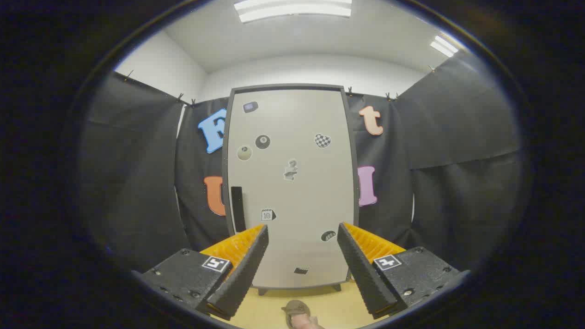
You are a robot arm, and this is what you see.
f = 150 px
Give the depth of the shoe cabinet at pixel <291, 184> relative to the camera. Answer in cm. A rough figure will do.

About 42 cm.

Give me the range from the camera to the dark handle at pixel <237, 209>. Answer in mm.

About 398 mm.

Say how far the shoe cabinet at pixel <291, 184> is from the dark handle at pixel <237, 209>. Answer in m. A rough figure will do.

About 0.18 m.

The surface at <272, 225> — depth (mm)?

About 403 mm.

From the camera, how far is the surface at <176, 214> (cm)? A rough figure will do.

About 80 cm.

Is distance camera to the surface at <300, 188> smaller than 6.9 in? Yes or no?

No.

